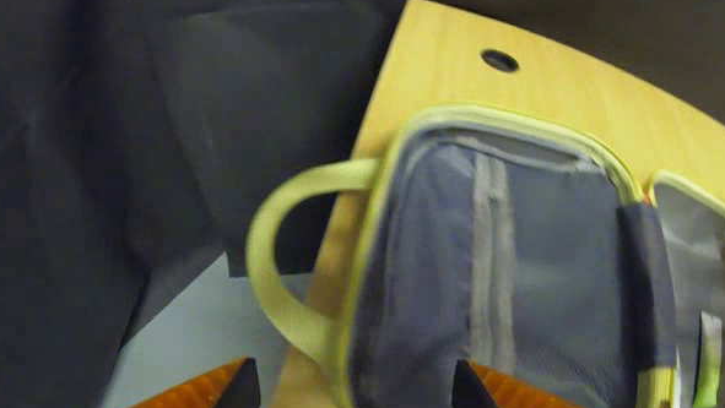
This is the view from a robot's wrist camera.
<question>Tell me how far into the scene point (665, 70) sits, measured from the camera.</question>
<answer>44 centimeters</answer>
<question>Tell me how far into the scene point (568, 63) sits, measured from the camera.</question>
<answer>51 centimeters</answer>
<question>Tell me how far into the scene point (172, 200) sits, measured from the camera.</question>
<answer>78 centimeters</answer>
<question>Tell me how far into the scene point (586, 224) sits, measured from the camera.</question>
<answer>30 centimeters</answer>
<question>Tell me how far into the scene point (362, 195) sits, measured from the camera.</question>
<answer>30 centimeters</answer>
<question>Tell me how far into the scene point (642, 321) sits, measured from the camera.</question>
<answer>23 centimeters</answer>
